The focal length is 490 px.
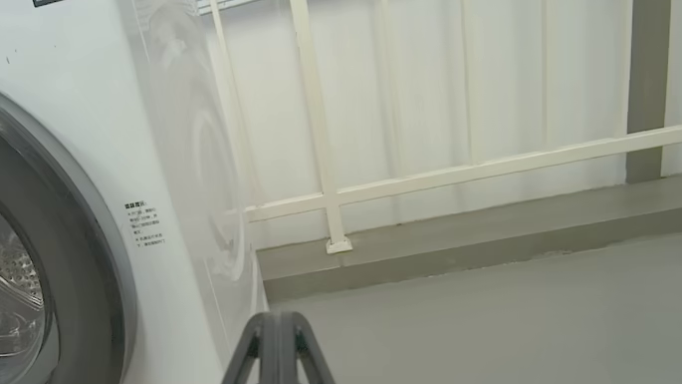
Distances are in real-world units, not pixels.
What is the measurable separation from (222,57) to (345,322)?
70.3 centimetres

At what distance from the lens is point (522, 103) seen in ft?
4.50

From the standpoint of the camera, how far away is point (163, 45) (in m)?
0.51

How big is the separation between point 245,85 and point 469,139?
23.04 inches

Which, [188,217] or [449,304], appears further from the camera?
[449,304]

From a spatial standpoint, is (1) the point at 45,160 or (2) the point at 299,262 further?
(2) the point at 299,262

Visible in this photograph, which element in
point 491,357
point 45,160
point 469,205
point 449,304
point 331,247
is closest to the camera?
point 45,160

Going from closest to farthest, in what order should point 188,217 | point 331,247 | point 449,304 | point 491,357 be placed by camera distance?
point 188,217
point 491,357
point 449,304
point 331,247

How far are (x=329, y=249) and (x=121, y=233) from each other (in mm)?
883

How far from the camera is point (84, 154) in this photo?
0.42m

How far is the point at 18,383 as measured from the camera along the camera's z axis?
0.47m

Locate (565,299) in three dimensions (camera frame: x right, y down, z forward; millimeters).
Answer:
(456, 226, 1076)

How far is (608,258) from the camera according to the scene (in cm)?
121.3

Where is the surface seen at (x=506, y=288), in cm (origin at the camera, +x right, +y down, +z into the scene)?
(36.9, 22.3, 117.1)

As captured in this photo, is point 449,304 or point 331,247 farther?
point 331,247

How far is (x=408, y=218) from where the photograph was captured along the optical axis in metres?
1.46

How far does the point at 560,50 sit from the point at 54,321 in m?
1.31

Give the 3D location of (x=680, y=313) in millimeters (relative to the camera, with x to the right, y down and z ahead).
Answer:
(609, 223, 960)

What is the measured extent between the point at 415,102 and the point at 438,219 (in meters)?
0.35

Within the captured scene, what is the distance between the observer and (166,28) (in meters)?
0.53

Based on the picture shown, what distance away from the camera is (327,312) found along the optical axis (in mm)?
1195

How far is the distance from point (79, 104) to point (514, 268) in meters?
1.10

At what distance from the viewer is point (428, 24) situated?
1.29 metres
